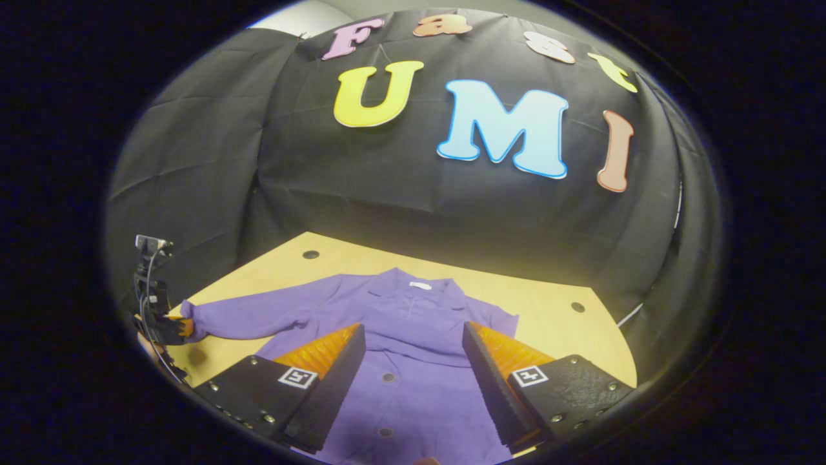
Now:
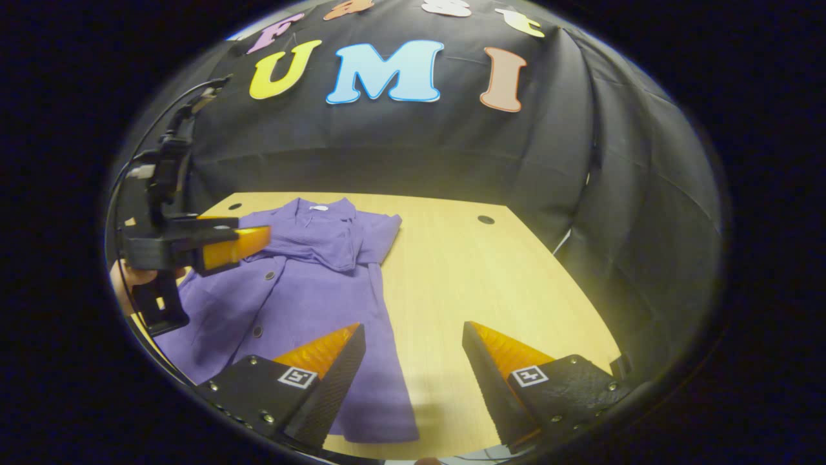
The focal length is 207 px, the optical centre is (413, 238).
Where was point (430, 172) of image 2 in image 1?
[537, 253]
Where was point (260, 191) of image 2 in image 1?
[339, 239]
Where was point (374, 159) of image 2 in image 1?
[484, 234]
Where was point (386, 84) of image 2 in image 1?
[510, 146]
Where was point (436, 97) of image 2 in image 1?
[563, 173]
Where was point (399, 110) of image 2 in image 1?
[522, 183]
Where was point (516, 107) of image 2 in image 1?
[623, 186]
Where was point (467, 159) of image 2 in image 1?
[573, 242]
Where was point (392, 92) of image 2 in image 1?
[517, 157]
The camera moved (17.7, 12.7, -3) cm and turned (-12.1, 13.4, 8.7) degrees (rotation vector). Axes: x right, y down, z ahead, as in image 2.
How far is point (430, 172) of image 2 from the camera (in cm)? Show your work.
Same point in image 1: (537, 253)
Lens distortion: too large to triangulate
Estimated depth ≈ 64.1 cm
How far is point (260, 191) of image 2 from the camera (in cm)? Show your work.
Same point in image 1: (339, 239)
Lens distortion: too large to triangulate
Estimated depth ≈ 64.6 cm
